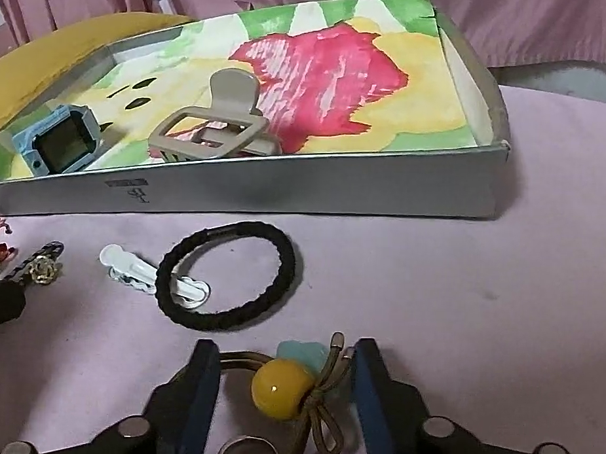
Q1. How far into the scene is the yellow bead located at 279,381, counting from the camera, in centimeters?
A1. 11.0 centimeters

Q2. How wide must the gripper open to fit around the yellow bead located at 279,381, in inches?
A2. 0.6 inches

